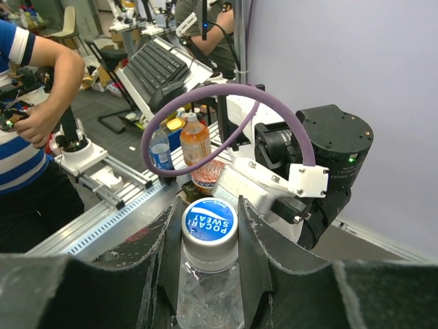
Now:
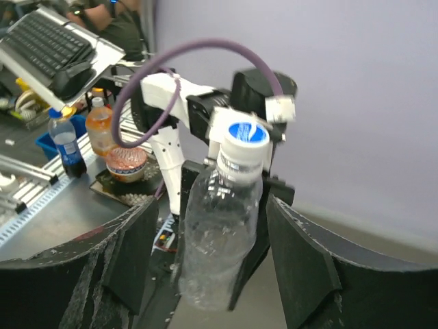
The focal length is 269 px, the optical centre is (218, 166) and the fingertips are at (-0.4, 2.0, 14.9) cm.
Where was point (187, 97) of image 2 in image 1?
[256, 126]
